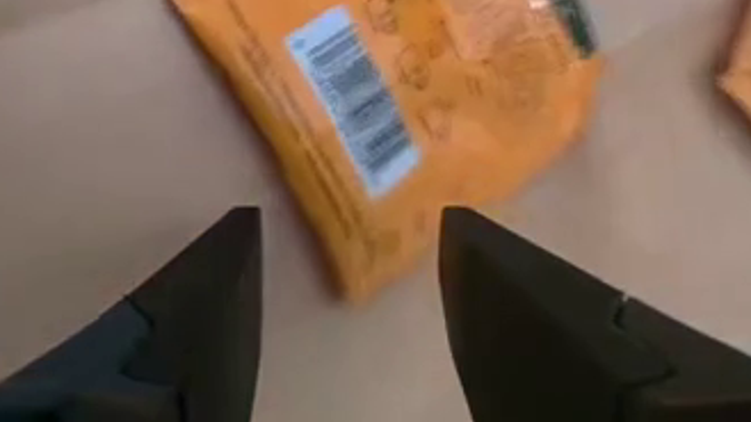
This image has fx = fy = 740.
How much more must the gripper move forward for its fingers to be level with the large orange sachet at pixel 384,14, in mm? 34 millimeters
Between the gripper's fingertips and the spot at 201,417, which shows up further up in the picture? the gripper's fingertips
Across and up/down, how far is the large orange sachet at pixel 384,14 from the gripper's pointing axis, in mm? right by 7 millimeters, up by 27 millimeters
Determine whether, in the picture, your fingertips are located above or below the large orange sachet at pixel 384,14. below
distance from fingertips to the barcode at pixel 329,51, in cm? 3.4 centimeters
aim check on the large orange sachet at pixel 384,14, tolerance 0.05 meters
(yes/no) yes
